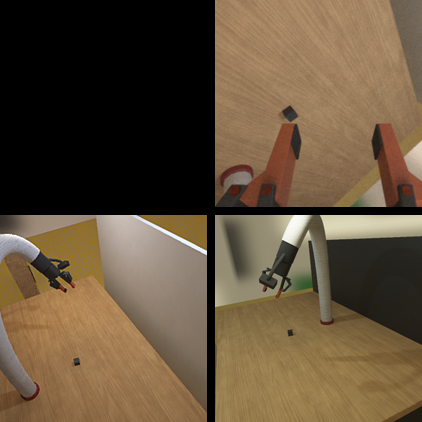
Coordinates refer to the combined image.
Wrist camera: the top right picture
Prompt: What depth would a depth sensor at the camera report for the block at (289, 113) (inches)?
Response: 18.8in

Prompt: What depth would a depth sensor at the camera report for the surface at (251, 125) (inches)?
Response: 18.9in

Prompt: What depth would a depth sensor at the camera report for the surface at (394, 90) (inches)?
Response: 27.3in

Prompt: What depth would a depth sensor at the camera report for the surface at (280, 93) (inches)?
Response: 18.2in

